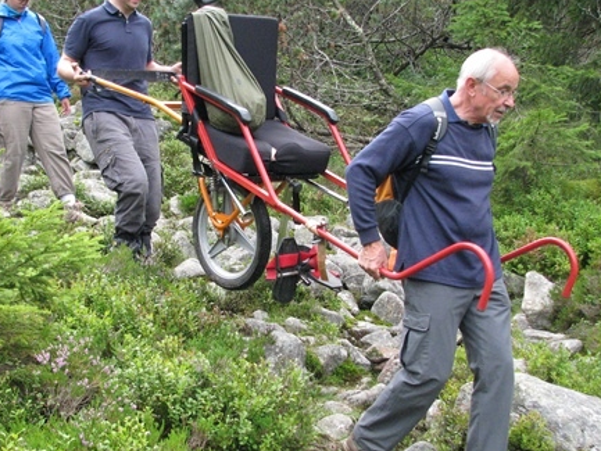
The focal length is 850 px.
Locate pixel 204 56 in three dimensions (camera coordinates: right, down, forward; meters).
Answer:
(-0.69, -1.22, 6.07)

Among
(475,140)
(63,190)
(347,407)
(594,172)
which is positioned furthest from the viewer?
(594,172)

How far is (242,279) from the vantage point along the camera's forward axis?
249 inches

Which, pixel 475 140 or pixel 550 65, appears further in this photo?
pixel 550 65

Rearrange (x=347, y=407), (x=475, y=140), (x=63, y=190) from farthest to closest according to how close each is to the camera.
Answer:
(x=63, y=190)
(x=347, y=407)
(x=475, y=140)

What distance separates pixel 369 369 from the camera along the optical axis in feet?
20.5

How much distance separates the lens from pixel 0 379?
14.5 feet

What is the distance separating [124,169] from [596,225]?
460 centimetres

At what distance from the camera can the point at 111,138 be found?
657cm

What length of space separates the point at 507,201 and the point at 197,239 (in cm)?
385

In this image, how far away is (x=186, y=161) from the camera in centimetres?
1137

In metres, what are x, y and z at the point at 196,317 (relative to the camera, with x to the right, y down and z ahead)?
(-0.75, 0.66, 6.09)

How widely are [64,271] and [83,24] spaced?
9.47 feet

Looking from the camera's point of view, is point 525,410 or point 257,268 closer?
point 525,410

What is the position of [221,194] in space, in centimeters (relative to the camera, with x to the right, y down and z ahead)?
(-61, -24, 652)

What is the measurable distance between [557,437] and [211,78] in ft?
11.0

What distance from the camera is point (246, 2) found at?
1140 centimetres

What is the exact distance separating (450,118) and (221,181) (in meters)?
2.47

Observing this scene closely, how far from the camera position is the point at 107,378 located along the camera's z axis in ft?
15.9

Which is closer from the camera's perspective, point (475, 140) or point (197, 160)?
point (475, 140)

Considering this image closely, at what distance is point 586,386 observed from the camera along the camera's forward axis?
5.37 meters

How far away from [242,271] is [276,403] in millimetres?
2249

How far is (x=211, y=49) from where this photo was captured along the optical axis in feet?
19.9
